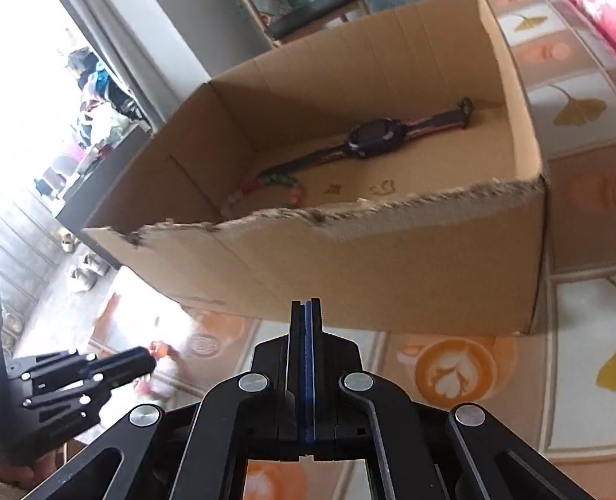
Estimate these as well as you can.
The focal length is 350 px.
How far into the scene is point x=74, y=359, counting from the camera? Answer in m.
about 0.237 metres
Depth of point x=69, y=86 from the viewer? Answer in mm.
about 1972 millimetres
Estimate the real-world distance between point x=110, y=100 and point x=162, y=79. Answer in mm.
about 315 millimetres
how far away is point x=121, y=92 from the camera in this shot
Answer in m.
about 1.512 metres
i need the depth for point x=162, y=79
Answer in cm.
about 151.4 centimetres
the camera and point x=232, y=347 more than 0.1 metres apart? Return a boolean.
true
